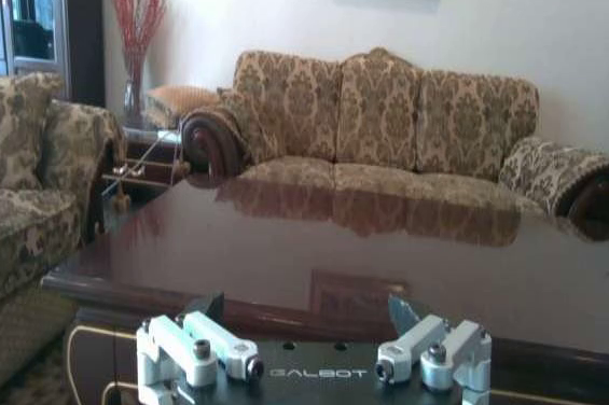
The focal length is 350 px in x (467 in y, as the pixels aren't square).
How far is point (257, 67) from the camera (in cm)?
245.9
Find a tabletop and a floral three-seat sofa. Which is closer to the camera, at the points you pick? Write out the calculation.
Tabletop: at (371, 270), depth ≈ 86.1 cm
Floral three-seat sofa: at (392, 130), depth ≈ 237.7 cm
Depths: 86.1 < 237.7
Closer: tabletop
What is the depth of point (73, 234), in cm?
132.7
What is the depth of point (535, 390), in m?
0.693
